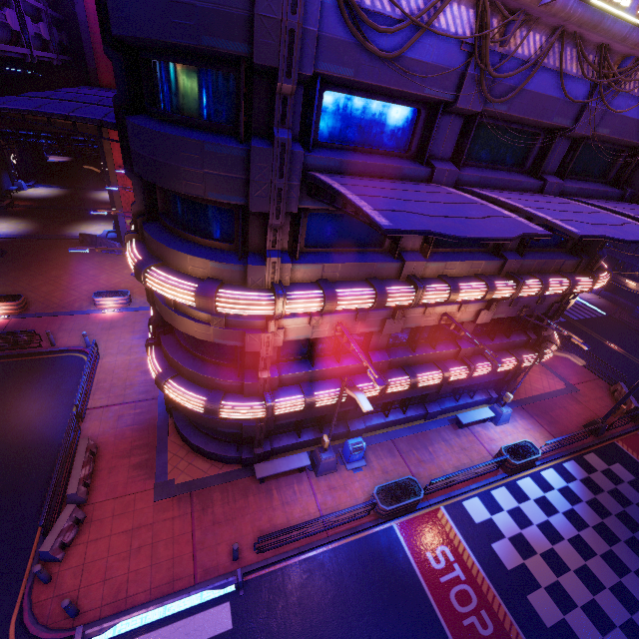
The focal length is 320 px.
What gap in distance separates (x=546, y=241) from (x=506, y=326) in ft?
15.5

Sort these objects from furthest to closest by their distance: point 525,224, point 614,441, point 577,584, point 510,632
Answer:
1. point 614,441
2. point 577,584
3. point 510,632
4. point 525,224

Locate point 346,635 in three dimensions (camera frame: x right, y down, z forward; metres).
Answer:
(0.91, 10.52, 10.64)

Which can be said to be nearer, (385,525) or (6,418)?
(385,525)

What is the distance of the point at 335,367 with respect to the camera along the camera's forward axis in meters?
13.2

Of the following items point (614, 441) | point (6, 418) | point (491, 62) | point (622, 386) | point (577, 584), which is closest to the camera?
point (491, 62)

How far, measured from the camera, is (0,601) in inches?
397

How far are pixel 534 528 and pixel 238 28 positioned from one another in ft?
68.1

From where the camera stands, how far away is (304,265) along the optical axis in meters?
9.88

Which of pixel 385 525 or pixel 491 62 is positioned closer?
pixel 491 62

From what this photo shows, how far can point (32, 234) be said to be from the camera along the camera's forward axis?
3009 centimetres

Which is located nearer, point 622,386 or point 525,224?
point 525,224

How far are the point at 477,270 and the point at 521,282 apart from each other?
183 centimetres

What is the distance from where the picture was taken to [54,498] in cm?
1247

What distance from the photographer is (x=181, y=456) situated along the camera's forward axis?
47.9 ft

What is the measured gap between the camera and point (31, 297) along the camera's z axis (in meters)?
22.4

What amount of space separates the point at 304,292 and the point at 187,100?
561 cm

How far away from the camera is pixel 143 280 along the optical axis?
9.52 m

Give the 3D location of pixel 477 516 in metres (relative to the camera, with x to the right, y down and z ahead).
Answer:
(7.23, 9.01, 14.59)

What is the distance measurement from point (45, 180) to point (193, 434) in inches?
1924

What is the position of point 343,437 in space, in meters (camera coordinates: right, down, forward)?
(1.28, 6.17, 16.67)

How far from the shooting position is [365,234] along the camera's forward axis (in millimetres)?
10852

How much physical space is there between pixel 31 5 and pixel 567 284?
104ft
